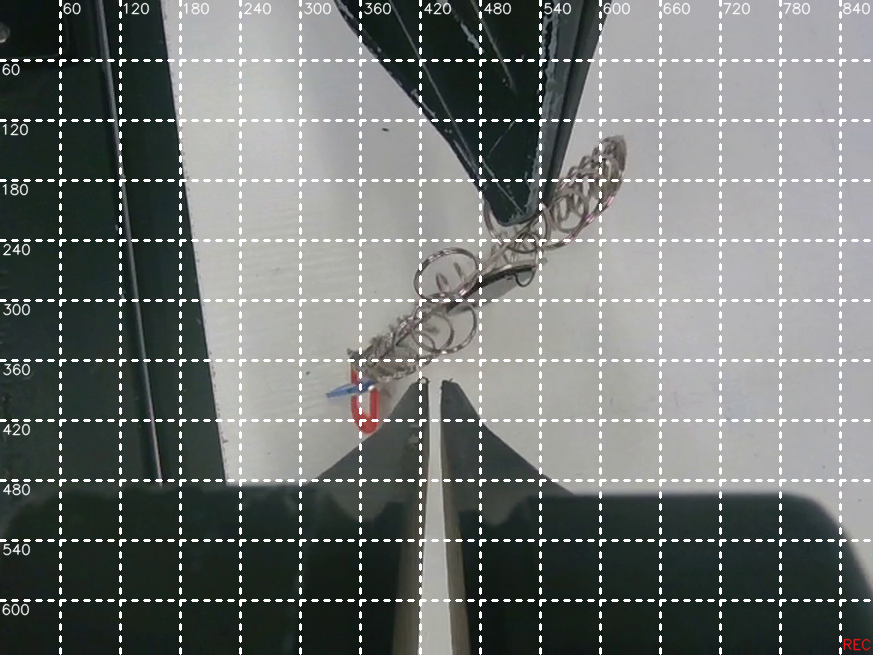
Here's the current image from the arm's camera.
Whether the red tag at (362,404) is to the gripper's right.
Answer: No.
